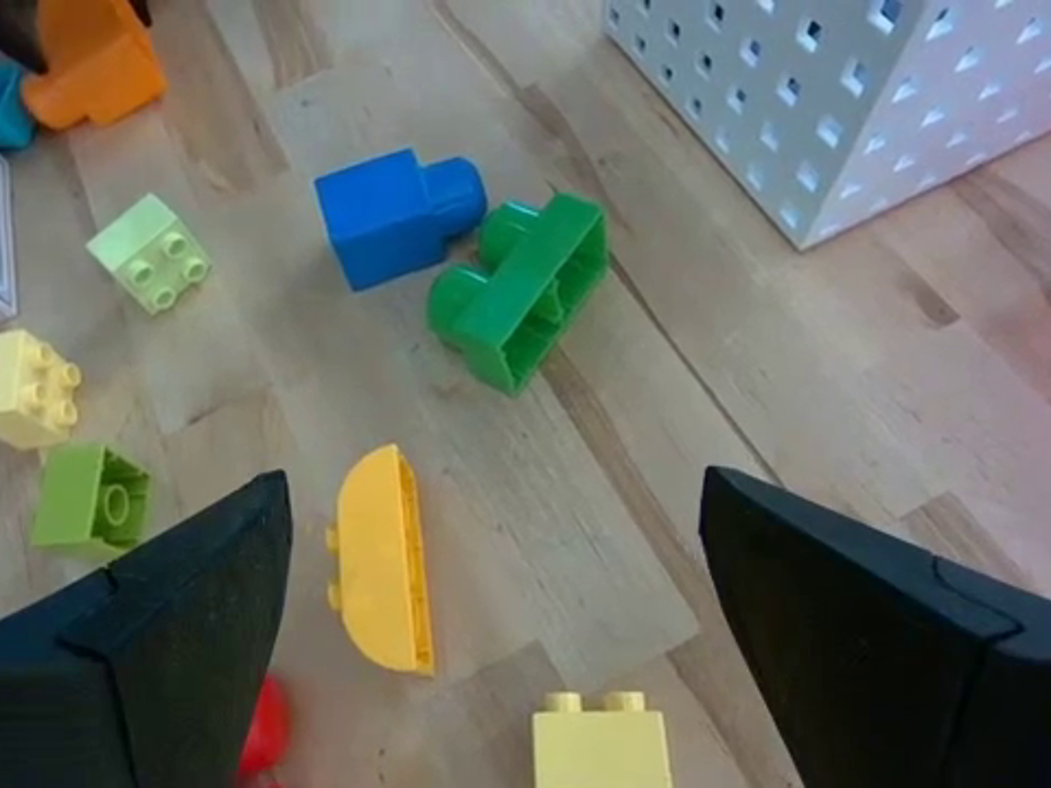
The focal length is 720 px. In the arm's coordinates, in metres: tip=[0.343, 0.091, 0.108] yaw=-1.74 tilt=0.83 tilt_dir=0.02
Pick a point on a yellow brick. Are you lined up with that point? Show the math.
Yellow brick: pixel (18, 401)
Spot straight below the gripper: (565, 619)
Offset right in the image ~ -0.176 m
Offset up in the image ~ 0.070 m
Image right, in the arm's axes = (cos(yaw), sin(yaw)) = (cos(-1.74), sin(-1.74)) = (-0.168, -0.986)
Image up, in the arm's axes = (-sin(yaw), cos(yaw)) = (0.986, -0.168)
Move = offset right * image right + offset up * image up = -0.176 * (-0.168, -0.986) + 0.070 * (0.986, -0.168) = (0.099, 0.162) m
Target = tip + move = (0.343, 0.091) + (0.099, 0.162) = (0.442, 0.253) m
Length of the move = sqrt(0.099**2 + 0.162**2) = 0.190 m
Lined up (within 0.02 m)? 0.190 >= 0.02, so no
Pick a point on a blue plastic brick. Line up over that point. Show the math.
Blue plastic brick: pixel (401, 206)
Spot straight below the gripper: (565, 619)
Offset right in the image ~ -0.045 m
Offset up in the image ~ 0.135 m
Image right, in the arm's axes = (cos(yaw), sin(yaw)) = (cos(-1.74), sin(-1.74)) = (-0.168, -0.986)
Image up, in the arm's axes = (-sin(yaw), cos(yaw)) = (0.986, -0.168)
Move = offset right * image right + offset up * image up = -0.045 * (-0.168, -0.986) + 0.135 * (0.986, -0.168) = (0.141, 0.022) m
Target = tip + move = (0.343, 0.091) + (0.141, 0.022) = (0.484, 0.113) m
Length of the move = sqrt(0.141**2 + 0.022**2) = 0.143 m
Lined up to begin with (within 0.02 m)? 0.143 >= 0.02, so no
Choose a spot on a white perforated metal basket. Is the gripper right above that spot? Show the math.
White perforated metal basket: pixel (850, 99)
Spot straight below the gripper: (565, 619)
Offset right in the image ~ 0.093 m
Offset up in the image ~ 0.129 m
Image right, in the arm's axes = (cos(yaw), sin(yaw)) = (cos(-1.74), sin(-1.74)) = (-0.168, -0.986)
Image up, in the arm's axes = (-sin(yaw), cos(yaw)) = (0.986, -0.168)
Move = offset right * image right + offset up * image up = 0.093 * (-0.168, -0.986) + 0.129 * (0.986, -0.168) = (0.112, -0.113) m
Target = tip + move = (0.343, 0.091) + (0.112, -0.113) = (0.455, -0.022) m
Length of the move = sqrt(0.112**2 + (-0.113)**2) = 0.159 m
Lined up (within 0.02 m)? 0.159 >= 0.02, so no
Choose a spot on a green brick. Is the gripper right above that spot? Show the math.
Green brick: pixel (504, 307)
Spot straight below the gripper: (565, 619)
Offset right in the image ~ -0.010 m
Offset up in the image ~ 0.091 m
Image right, in the arm's axes = (cos(yaw), sin(yaw)) = (cos(-1.74), sin(-1.74)) = (-0.168, -0.986)
Image up, in the arm's axes = (-sin(yaw), cos(yaw)) = (0.986, -0.168)
Move = offset right * image right + offset up * image up = -0.010 * (-0.168, -0.986) + 0.091 * (0.986, -0.168) = (0.091, -0.005) m
Target = tip + move = (0.343, 0.091) + (0.091, -0.005) = (0.434, 0.086) m
Length of the move = sqrt(0.091**2 + (-0.005)**2) = 0.091 m
Lined up (within 0.02 m)? 0.091 >= 0.02, so no
